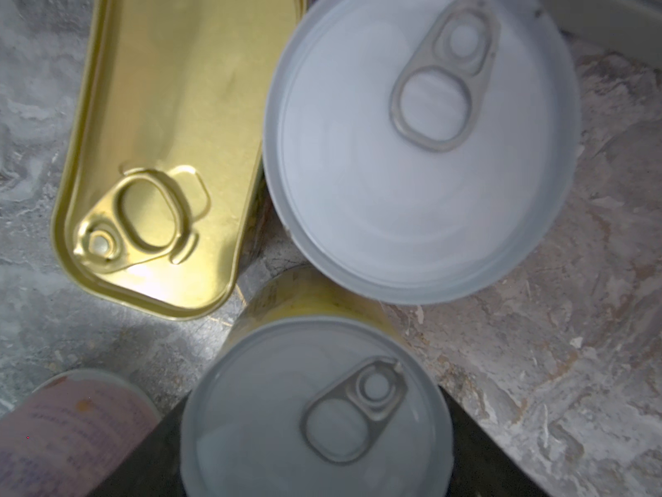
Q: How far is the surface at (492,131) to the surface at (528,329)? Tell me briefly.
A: I get 11.4 cm.
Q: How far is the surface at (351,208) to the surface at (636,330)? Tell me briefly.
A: I get 17.1 cm.
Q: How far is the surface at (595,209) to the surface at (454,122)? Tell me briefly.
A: I get 11.6 cm.
